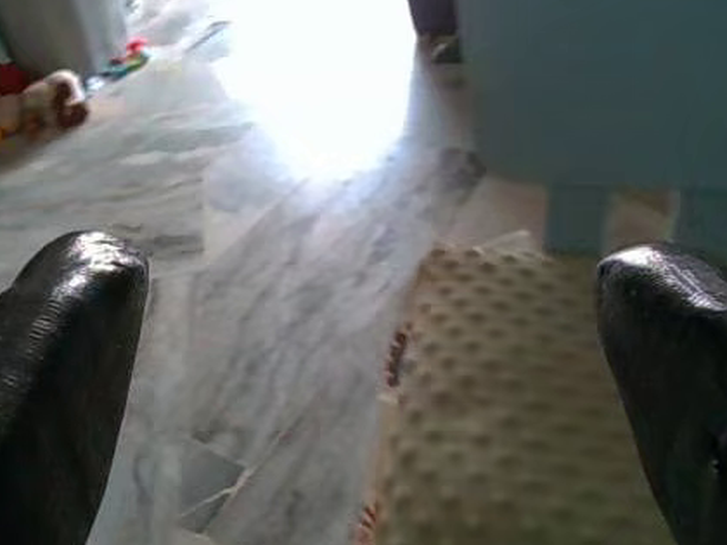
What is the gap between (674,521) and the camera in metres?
0.087

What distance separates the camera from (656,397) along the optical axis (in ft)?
0.284

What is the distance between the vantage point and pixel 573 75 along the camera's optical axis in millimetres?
481

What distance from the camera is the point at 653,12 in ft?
1.490

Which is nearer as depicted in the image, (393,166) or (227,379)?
(227,379)

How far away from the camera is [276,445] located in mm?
936

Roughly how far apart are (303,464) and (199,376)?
0.219m

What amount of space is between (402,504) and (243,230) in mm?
934

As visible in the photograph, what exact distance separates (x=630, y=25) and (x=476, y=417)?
0.271 metres

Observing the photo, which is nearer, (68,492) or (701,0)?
(68,492)

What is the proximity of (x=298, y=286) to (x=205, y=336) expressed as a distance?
172 mm

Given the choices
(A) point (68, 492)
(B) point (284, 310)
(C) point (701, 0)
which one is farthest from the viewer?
(B) point (284, 310)

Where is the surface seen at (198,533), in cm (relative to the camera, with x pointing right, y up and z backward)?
(-19.8, -31.3, -85.4)

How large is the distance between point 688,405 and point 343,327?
3.297ft

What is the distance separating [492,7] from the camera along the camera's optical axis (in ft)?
1.536

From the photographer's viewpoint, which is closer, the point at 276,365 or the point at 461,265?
the point at 461,265

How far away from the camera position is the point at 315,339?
1.065m

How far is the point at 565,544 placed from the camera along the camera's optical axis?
14.57 inches

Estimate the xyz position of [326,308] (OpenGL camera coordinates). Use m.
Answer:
(-0.059, -0.056, -1.115)

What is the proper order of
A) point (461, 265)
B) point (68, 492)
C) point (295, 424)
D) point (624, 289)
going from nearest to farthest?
point (68, 492), point (624, 289), point (461, 265), point (295, 424)

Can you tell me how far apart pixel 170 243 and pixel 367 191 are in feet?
1.245

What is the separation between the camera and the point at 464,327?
0.483 meters

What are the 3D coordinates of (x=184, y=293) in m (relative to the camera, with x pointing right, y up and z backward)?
(-0.296, -0.034, -1.162)
